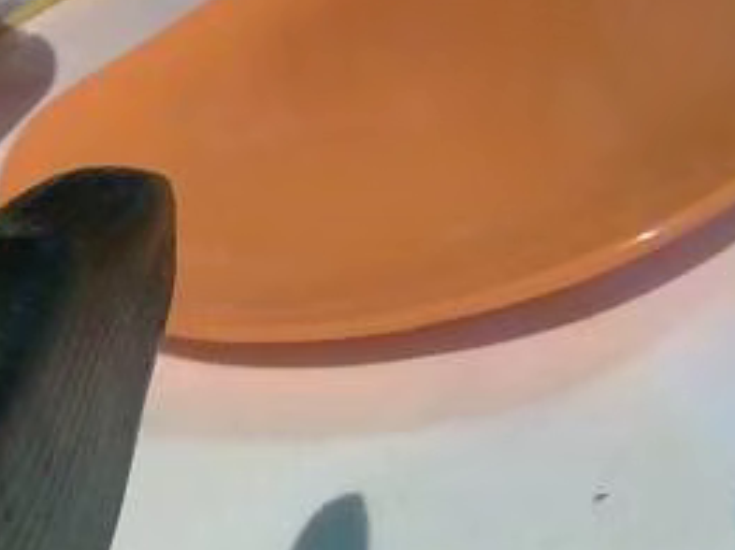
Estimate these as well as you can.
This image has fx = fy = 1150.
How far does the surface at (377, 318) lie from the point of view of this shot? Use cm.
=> Around 22.0 centimetres.
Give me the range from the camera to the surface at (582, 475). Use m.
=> Around 0.192 metres.
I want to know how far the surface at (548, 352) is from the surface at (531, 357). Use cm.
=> Around 0.3 centimetres.
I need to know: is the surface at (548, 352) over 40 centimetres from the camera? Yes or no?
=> No.
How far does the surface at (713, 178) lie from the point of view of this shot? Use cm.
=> Around 21.1 centimetres.
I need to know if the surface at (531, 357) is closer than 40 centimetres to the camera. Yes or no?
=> Yes.
